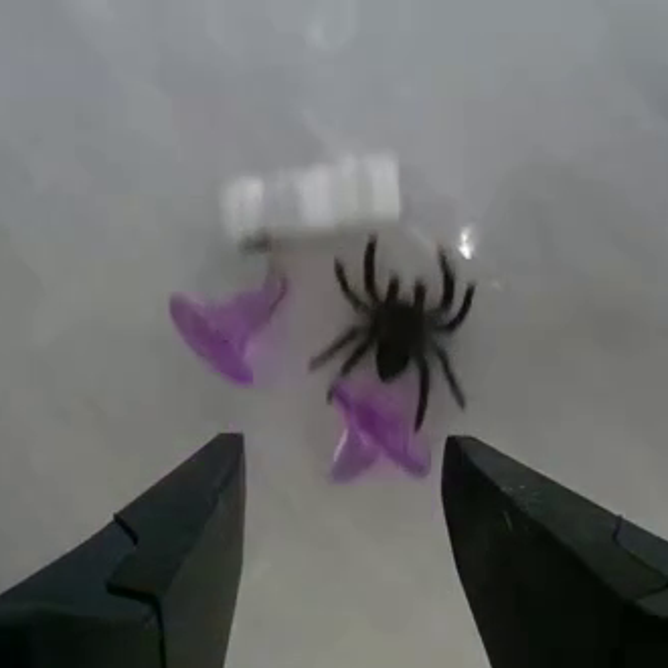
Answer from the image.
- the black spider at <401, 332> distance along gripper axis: 21 millimetres
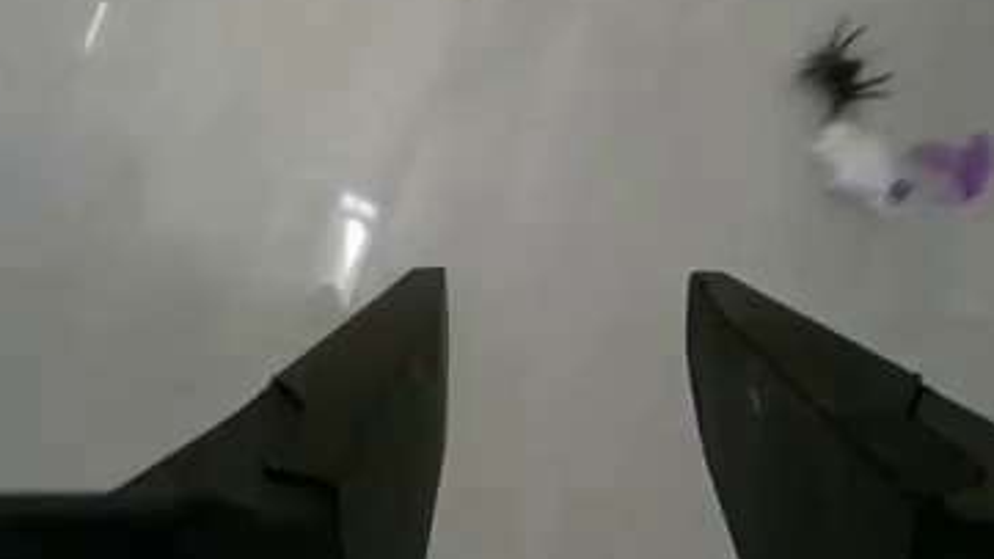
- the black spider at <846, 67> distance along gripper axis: 181 millimetres
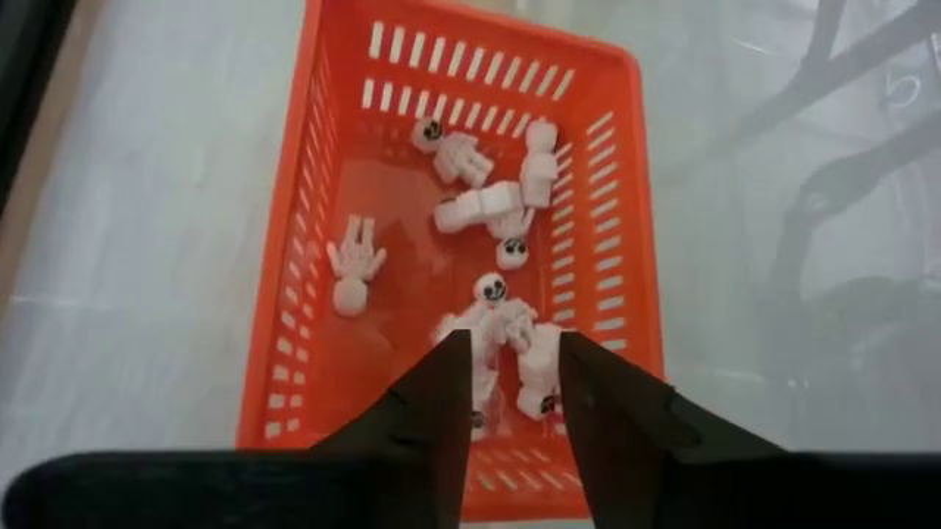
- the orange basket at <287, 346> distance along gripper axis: 20 millimetres
